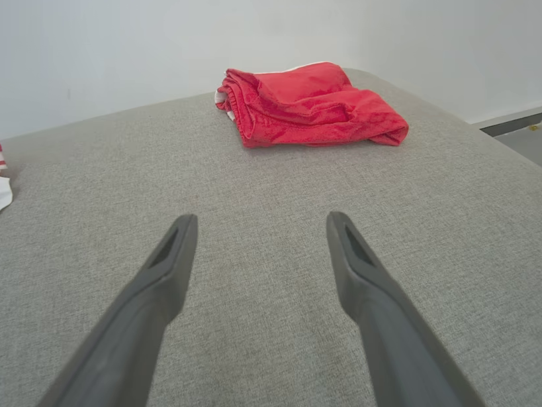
(1) Which is the more distant of point [414, 276] and point [168, 132]?
Solution: point [168, 132]
(2) Which is nearest the camera out of point [0, 46] and point [474, 365]?
Solution: point [474, 365]
(3) What depth would a depth sensor at the camera report for point [214, 288]?
Solution: 19.6 cm
(4) Not the pixel distance, the real one: how far is point [390, 306] from point [24, 303]?
Solution: 22.2 cm
(5) From the camera's point of view, is point [24, 303] or point [390, 306] farther away?
Solution: point [24, 303]
